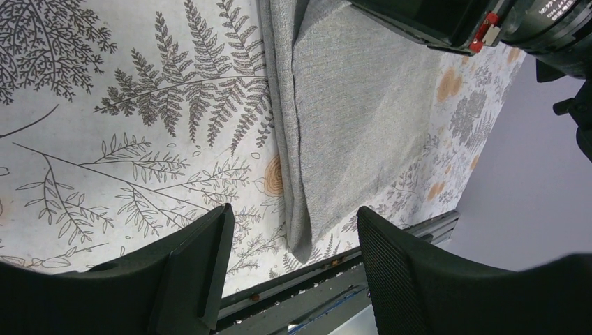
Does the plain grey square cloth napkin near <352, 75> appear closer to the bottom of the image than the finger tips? No.
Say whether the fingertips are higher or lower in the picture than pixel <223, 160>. In the picture, the fingertips appear lower than pixel <223, 160>.
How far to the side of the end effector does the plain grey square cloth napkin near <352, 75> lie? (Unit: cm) 4.9 cm right.
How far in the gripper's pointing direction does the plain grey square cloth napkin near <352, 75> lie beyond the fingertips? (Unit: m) 0.146 m ahead.
